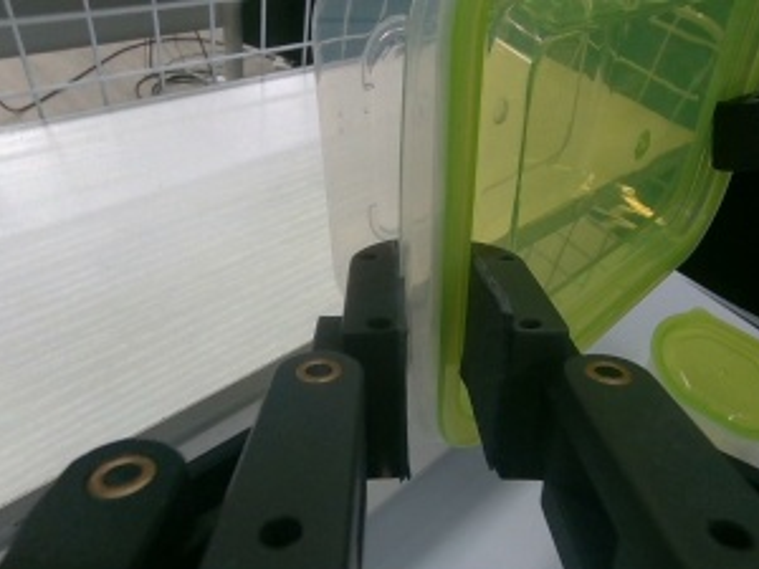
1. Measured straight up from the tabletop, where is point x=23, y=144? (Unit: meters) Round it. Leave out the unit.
0.20
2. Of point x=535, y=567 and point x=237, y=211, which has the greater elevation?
point x=237, y=211
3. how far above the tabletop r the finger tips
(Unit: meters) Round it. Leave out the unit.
0.25
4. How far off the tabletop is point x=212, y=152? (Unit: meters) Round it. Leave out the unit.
0.20
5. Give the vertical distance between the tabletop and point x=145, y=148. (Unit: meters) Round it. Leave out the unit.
0.20
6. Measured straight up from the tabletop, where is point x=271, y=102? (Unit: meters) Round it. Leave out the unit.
0.20
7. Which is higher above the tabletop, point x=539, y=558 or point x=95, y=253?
point x=95, y=253
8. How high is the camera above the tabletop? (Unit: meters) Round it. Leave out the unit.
0.33
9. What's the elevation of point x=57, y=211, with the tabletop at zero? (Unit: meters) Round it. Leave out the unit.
0.20
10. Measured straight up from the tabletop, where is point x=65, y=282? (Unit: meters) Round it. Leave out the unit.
0.20
